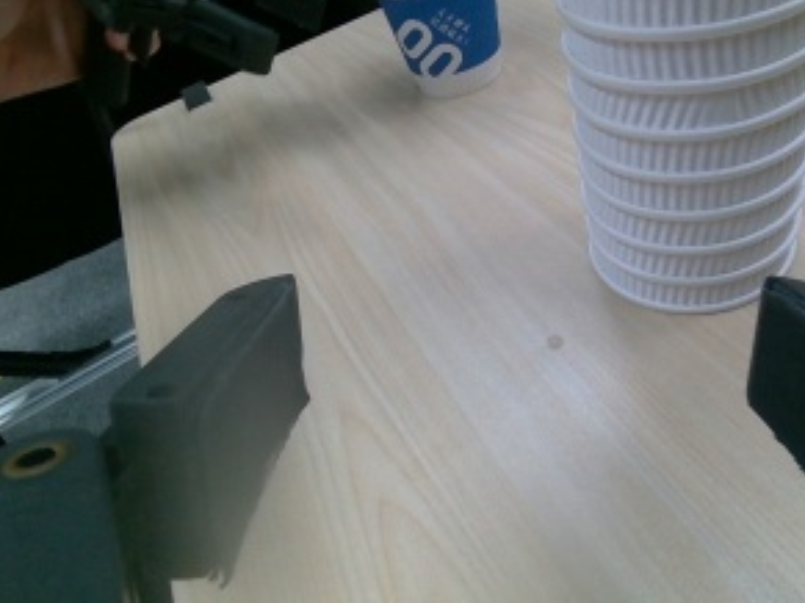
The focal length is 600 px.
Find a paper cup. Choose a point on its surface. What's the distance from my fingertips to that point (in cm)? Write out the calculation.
Where the fingertips would meet: at (519, 305), depth: about 11.2 cm
Paper cup: at (435, 15), depth: about 34.0 cm
Ahead = object depth - fingertip depth = 34.0 - 11.2 = 22.8 cm
Right of the fingertips: about -2.9 cm
Down from the fingertips: about -15.1 cm
Distance = sqrt(ahead^2 + right^2 + down^2) = sqrt(22.8^2 + (-2.9)^2 + (-15.1)^2) = 27.5 cm
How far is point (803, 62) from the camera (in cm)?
15.7
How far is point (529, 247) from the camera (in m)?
0.263
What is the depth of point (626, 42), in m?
0.158
